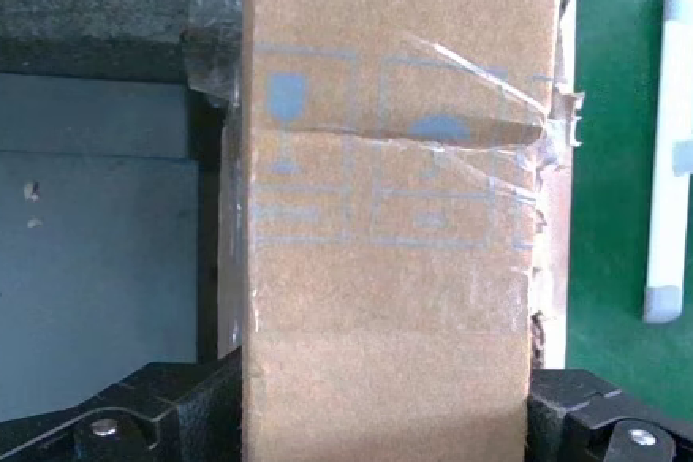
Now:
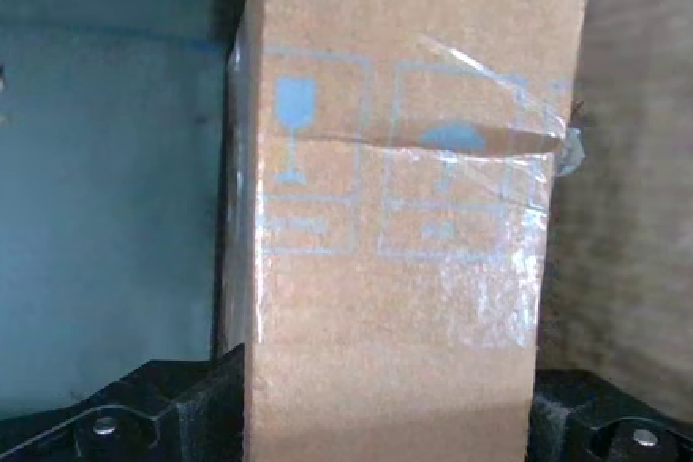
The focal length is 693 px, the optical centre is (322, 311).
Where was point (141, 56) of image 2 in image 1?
[136, 172]
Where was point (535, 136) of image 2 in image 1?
moved
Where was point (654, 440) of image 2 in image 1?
on the gripper
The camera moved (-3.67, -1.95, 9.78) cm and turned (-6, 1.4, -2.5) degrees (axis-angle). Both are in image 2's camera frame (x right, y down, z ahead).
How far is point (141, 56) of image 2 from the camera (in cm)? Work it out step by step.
In image 1: (136, 172)
Lens distortion: small
With the camera's turn undone = (136, 172) rotated by (6, -1.4, 2.5) degrees = (120, 85)
Disparity in y = 85 - 56 = 29 px
Pixels from centre = 85 - 311 = -226 px
Depth = (focal length * move down - pixels from centre * move ahead) / disparity = (693 * (-1.95) - (-226) * 9.78) / 29 = (-1351.35 - (-2210.28)) / 29 = 858.93 / 29 = 29.6 cm
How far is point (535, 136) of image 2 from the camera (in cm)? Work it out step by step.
In image 1: it moved, so can't triangulate
Depth by eye ~ 11.8 cm
